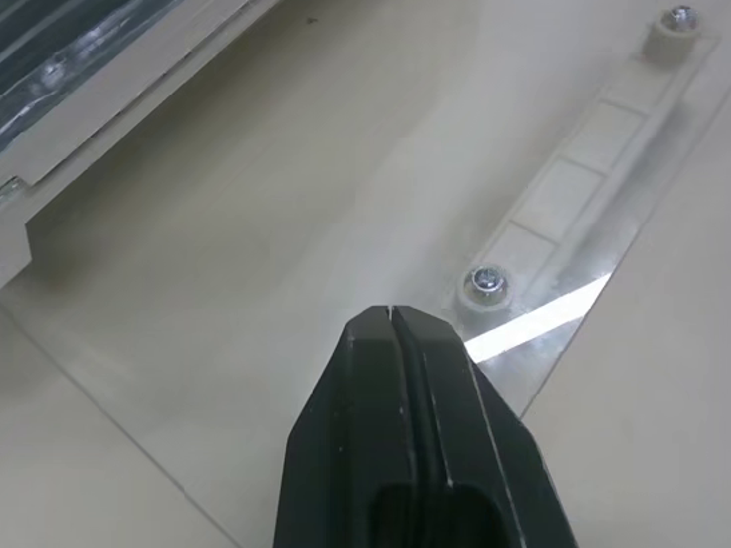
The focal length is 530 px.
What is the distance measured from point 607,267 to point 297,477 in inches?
4.09

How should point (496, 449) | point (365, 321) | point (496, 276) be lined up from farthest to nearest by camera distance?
point (496, 276) → point (365, 321) → point (496, 449)

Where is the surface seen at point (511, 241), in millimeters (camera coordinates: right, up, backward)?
(37, 8, -136)

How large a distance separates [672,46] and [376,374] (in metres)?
0.149

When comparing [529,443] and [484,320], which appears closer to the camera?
[529,443]

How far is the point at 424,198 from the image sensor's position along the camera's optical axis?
153 mm

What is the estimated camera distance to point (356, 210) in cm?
15.2

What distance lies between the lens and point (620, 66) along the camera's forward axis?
16.9cm

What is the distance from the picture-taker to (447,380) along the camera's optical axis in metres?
0.068

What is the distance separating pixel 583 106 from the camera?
16.5cm

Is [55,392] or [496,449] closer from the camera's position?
[496,449]

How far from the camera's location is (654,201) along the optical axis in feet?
0.469

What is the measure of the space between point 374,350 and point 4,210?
3.92 inches

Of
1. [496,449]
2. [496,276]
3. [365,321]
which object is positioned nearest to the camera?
[496,449]

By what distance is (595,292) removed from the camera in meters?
0.130

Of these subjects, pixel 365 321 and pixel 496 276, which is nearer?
pixel 365 321

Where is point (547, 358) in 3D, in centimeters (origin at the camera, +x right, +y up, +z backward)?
(4.1, -1.9, -11.9)

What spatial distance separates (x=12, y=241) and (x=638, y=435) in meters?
0.147

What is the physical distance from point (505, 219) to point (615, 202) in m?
0.031

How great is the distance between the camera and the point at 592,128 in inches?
6.05

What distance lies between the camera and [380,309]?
0.092 m

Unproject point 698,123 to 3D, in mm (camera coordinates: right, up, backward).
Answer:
(97, 44, -154)
